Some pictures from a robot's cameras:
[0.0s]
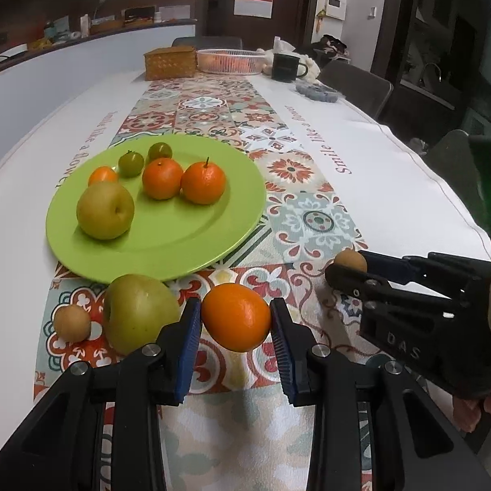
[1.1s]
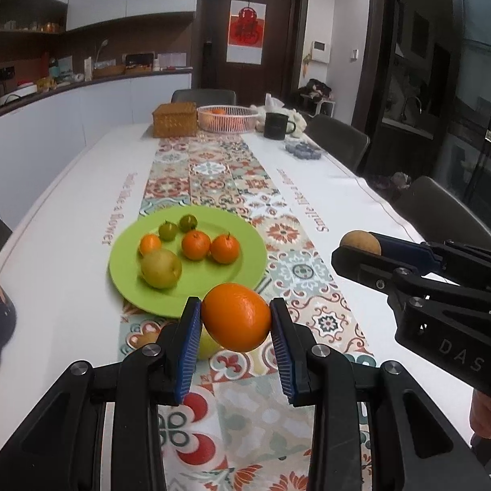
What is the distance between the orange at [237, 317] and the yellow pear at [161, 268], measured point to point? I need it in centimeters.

About 19.1 cm

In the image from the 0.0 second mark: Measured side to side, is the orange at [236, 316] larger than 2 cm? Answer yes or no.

Yes

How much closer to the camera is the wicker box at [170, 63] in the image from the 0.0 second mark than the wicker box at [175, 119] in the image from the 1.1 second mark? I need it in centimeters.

17.2 cm

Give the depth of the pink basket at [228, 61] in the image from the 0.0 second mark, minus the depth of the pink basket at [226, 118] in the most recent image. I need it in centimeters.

-18.2 cm

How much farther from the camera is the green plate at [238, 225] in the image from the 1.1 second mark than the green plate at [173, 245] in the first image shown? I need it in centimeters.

20.4 cm

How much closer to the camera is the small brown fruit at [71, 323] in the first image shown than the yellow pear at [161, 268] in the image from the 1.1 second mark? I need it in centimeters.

14.7 cm

